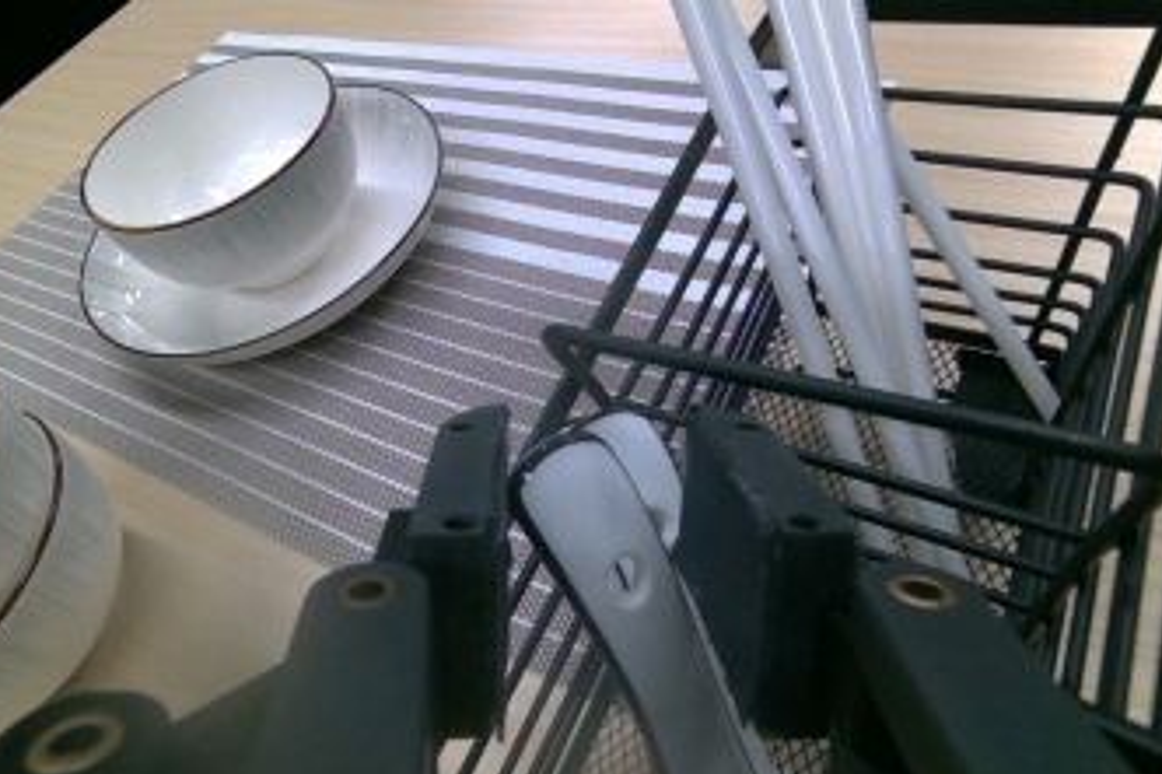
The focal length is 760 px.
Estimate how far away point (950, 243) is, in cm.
16.9
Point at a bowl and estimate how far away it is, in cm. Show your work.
Location: (218, 173)
Edge pixels: (85, 169), (355, 169)
Span in pixels = 355 - 85 = 270 px
True span: about 11.7 cm
Distance = focal length * true span / span in pixels = 760 * 11.7 / 270 = 32.9 cm
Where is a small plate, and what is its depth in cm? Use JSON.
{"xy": [162, 320], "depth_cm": 35.3}
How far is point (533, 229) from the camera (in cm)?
34.3
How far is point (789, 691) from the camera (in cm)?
7.6
